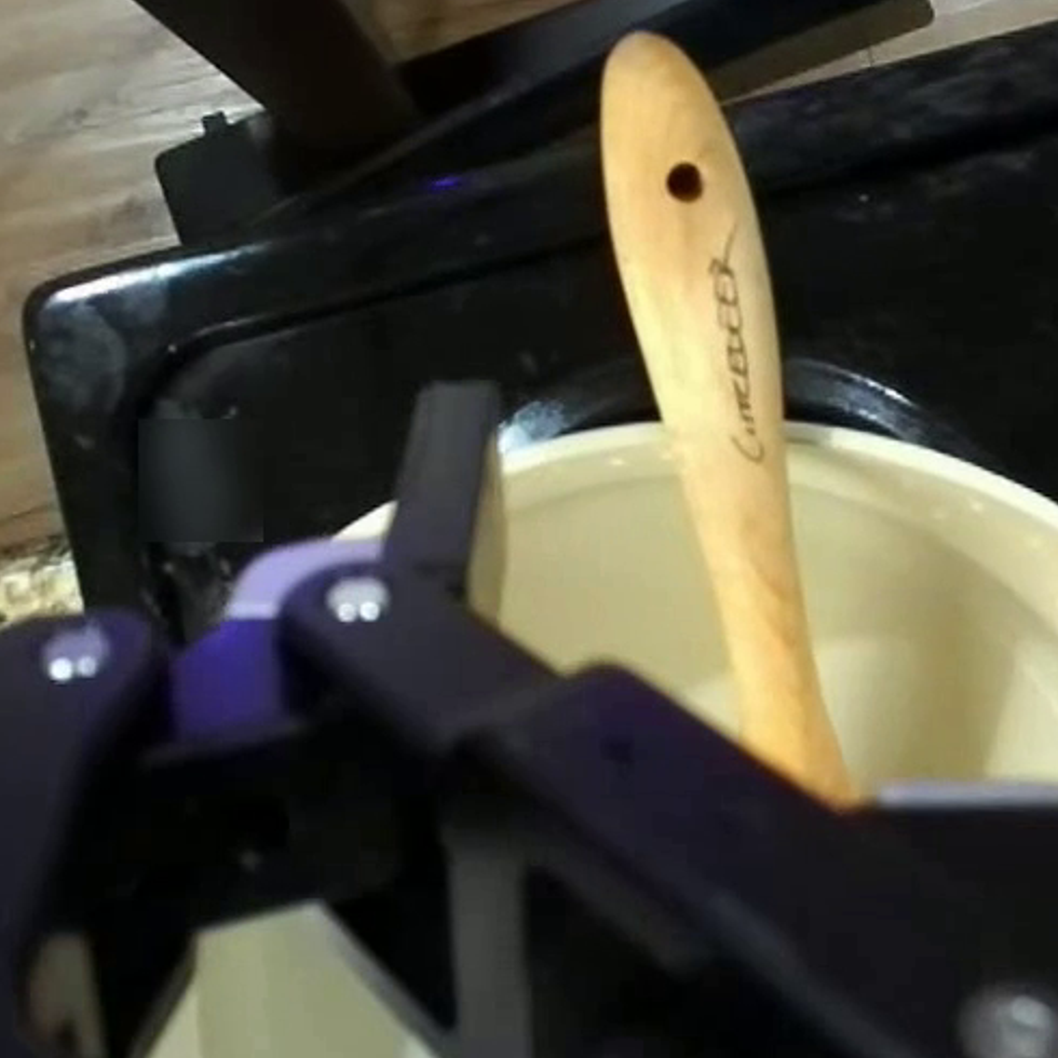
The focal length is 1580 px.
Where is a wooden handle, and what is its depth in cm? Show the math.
Location: (687, 253)
Edge pixels: (669, 434), (783, 408)
Size in the image = √((783 - 669)² + (434 - 408)²) = 117 px
True size ≈ 1.9 cm
Distance = focal length · true size / size in the image = 1580 · 1.9 / 117 = 25.7 cm
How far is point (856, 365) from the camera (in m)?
0.399
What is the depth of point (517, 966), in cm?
9.7
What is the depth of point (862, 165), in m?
0.398
